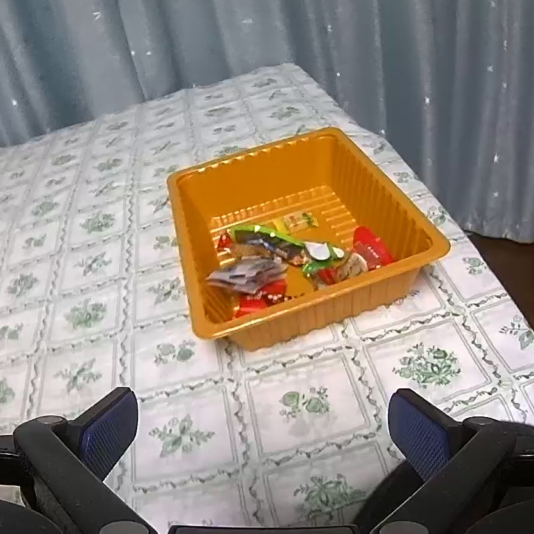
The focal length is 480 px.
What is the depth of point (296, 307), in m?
0.349
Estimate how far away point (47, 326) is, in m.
0.484
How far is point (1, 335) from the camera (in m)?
0.490
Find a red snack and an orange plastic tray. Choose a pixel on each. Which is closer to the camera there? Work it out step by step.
Red snack: pixel (368, 244), depth ~ 40.3 cm
Orange plastic tray: pixel (315, 172), depth ~ 56.7 cm
Compare the depths: 40.3 < 56.7
Answer: red snack
